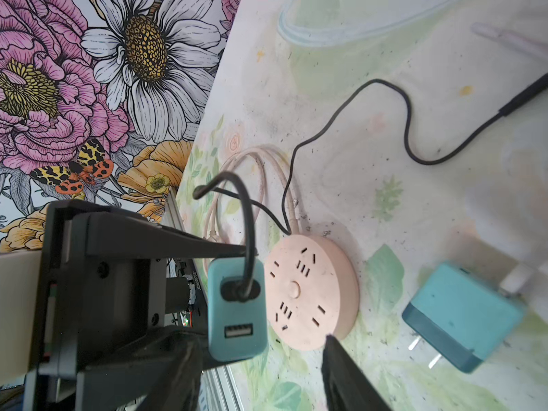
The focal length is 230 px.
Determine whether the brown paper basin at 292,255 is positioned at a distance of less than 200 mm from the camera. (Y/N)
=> brown paper basin not found
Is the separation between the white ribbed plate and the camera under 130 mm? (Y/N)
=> no white ribbed plate visible
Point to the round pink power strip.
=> 309,291
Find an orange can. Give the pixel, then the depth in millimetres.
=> not in this picture
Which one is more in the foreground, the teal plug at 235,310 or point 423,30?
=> teal plug at 235,310
